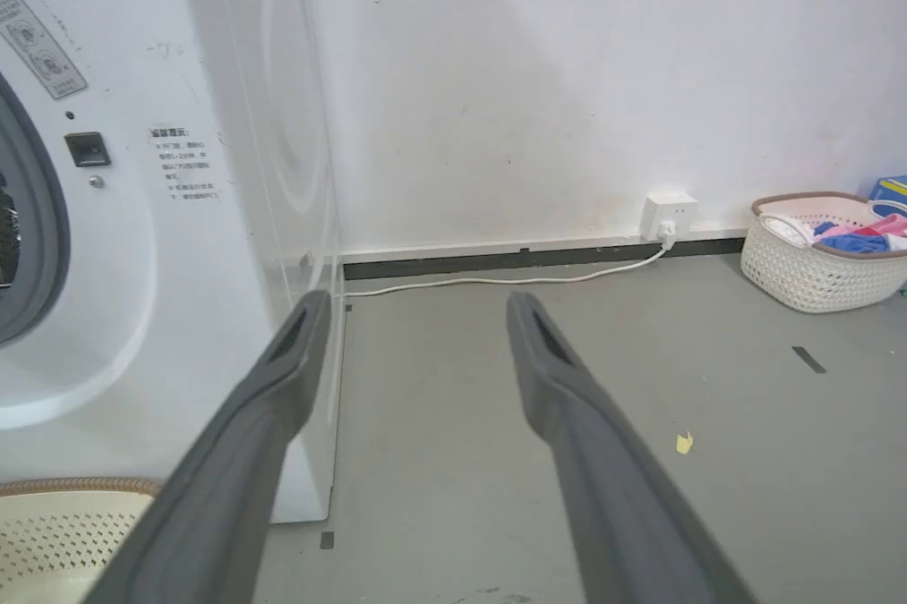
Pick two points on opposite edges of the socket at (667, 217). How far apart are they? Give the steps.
Physical size: about 11.2 cm
Endpoints: (642, 217), (696, 217)
Size in the image = 696 - 642 = 54 px
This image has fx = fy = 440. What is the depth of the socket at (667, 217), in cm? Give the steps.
Depth = focal length * physical size / size in the image = 440 * 11.2 / 54 = 91.3 cm
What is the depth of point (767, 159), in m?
0.875
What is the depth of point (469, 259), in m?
0.949
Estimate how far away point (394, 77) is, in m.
0.756
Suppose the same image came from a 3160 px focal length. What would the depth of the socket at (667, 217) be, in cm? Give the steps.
Depth = focal length * physical size / size in the image = 3160 * 11.2 / 54 = 655.4 cm
